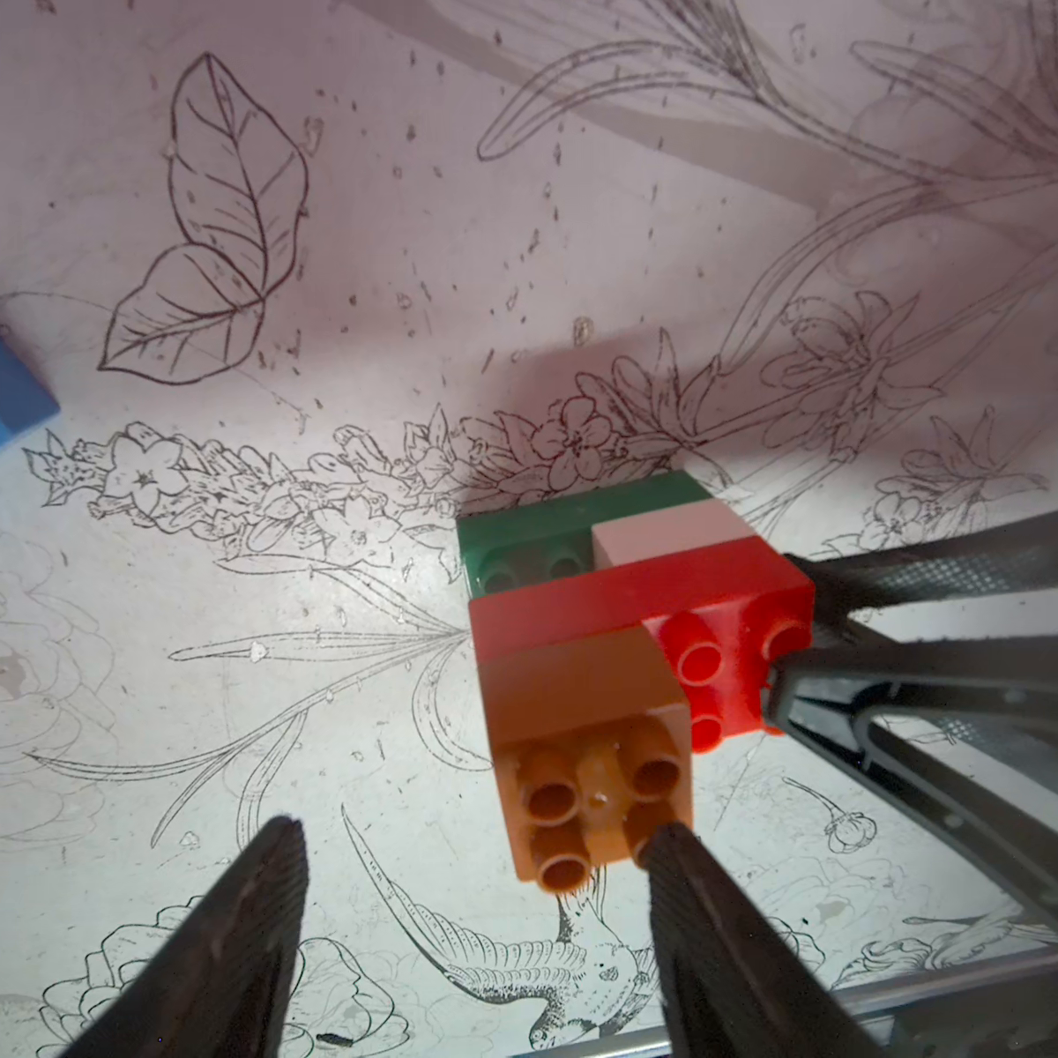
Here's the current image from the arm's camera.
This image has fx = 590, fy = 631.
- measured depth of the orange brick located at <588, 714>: 3.7 inches.
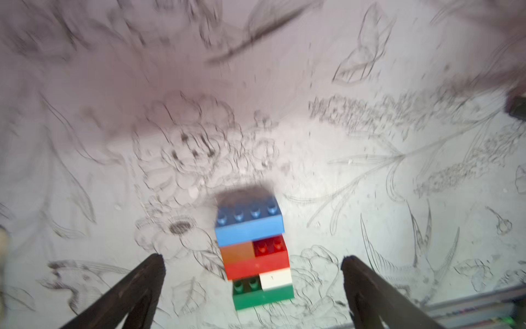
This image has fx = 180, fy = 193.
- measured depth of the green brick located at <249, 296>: 7.5 inches.
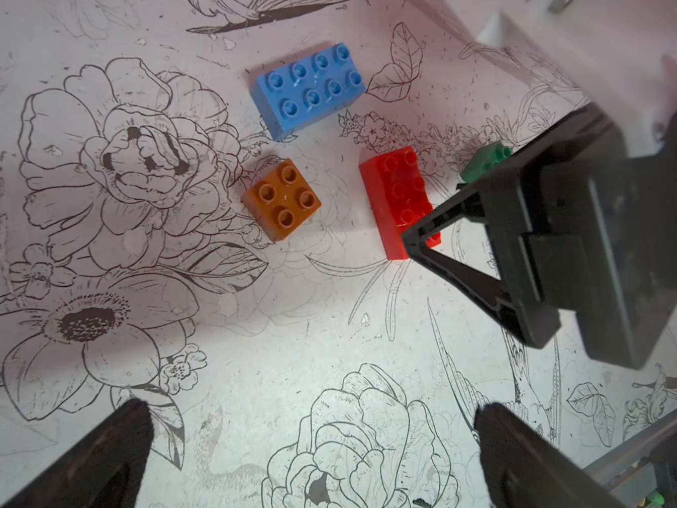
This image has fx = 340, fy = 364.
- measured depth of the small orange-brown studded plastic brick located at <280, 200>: 7.3 inches.
